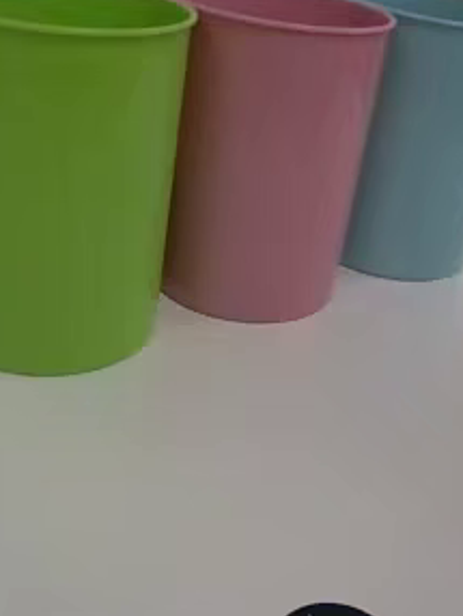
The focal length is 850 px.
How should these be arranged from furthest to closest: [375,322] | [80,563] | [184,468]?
1. [375,322]
2. [184,468]
3. [80,563]

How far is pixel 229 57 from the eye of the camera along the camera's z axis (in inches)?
21.08

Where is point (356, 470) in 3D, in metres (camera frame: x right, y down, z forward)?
(0.072, 0.092, 0.489)

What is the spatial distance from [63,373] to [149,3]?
25.0 centimetres

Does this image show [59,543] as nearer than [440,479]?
Yes

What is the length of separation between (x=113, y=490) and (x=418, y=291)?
0.346 metres

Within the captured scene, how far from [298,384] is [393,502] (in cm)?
12.1

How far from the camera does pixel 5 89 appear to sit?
44.9 centimetres

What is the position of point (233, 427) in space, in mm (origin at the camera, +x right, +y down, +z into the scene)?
(2, 71, 518)

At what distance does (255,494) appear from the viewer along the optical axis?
466 millimetres

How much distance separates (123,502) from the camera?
0.452 metres

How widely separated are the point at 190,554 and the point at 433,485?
0.150m

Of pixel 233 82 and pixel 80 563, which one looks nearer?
pixel 80 563

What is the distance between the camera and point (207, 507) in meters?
0.455

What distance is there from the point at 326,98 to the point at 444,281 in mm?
243

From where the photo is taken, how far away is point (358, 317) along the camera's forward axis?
2.152ft

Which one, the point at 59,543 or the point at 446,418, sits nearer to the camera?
the point at 59,543

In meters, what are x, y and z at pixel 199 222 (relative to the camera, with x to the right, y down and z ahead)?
(-0.022, -0.061, 0.603)

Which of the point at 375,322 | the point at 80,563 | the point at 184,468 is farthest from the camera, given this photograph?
the point at 375,322

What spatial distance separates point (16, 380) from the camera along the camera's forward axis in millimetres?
538

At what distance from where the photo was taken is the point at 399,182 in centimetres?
67.1

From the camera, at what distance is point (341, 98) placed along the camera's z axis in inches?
21.88

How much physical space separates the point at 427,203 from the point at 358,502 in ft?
0.990
